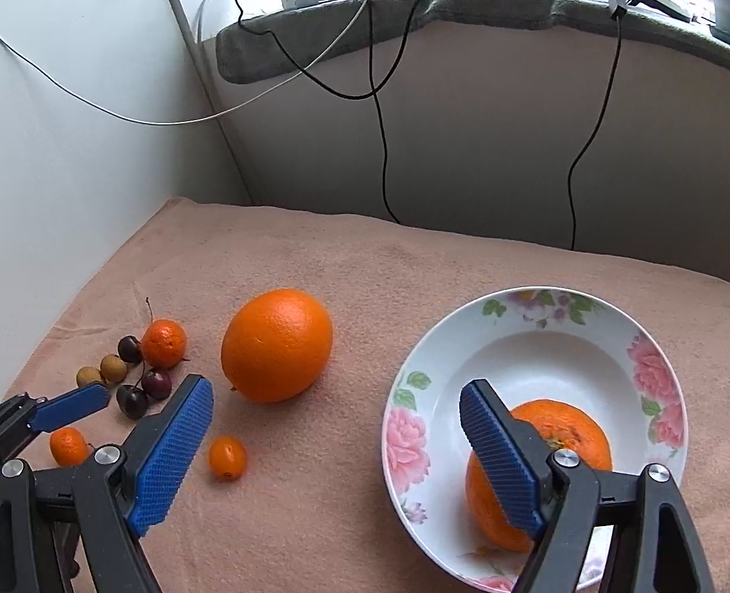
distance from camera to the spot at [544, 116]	309 mm.
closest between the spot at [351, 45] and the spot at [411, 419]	The spot at [411, 419].
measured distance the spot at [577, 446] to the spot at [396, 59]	354 mm.
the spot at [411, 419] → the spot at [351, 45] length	366 mm.
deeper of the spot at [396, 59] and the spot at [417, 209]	The spot at [417, 209].
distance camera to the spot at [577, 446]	125 mm.
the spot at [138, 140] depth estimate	367 mm.
